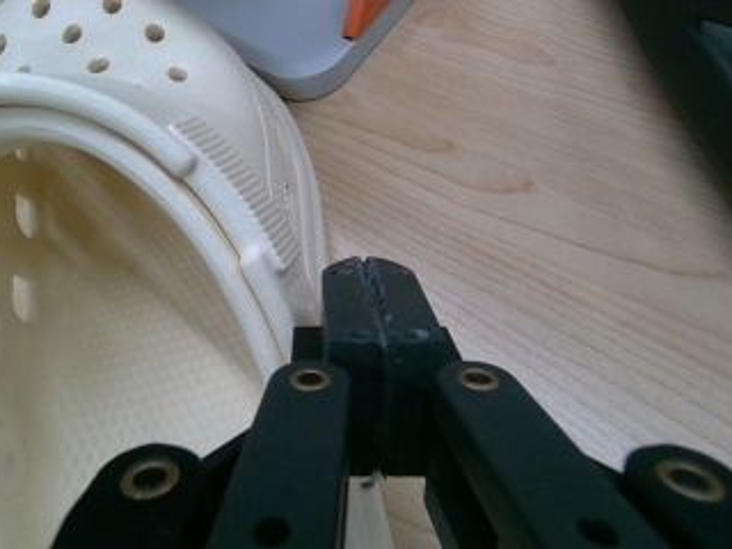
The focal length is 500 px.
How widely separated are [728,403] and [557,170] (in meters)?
0.090

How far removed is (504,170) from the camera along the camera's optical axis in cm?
18.9

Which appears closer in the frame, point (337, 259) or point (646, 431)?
point (646, 431)

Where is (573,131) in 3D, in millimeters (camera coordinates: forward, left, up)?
(194, -77, 54)

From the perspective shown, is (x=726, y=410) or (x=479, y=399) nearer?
(x=479, y=399)

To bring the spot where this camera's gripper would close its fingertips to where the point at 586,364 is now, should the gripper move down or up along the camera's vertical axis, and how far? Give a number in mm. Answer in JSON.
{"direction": "down", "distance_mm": 19}

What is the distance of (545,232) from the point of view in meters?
0.177

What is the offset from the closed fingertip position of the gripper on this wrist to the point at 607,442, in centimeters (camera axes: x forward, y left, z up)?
(3.5, -6.9, -4.0)

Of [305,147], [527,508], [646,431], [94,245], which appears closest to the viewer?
[527,508]

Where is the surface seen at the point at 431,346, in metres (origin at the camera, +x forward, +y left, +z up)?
(0.081, -0.010, -0.012)

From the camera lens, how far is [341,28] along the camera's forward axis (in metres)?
0.212

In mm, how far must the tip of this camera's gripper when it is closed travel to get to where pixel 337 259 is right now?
69

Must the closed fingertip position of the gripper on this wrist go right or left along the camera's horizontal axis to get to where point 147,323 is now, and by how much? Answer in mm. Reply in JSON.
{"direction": "left", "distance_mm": 78}

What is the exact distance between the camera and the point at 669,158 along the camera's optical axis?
185mm

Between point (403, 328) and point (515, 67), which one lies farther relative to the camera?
point (515, 67)

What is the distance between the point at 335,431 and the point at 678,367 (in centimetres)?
13.3

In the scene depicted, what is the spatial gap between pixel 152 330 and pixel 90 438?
0.132ft

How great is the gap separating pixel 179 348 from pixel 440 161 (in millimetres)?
119

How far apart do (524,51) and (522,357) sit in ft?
0.434

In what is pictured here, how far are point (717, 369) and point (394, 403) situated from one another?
121mm

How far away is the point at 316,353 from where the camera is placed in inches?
3.48

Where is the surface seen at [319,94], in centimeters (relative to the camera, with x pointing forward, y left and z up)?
(21.1, 2.0, 7.7)

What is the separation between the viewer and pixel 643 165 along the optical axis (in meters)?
0.185

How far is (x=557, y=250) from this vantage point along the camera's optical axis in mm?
174

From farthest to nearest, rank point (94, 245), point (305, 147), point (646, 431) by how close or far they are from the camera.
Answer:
point (305, 147) → point (94, 245) → point (646, 431)

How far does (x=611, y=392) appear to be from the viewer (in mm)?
153

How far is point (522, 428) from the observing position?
6.4 cm
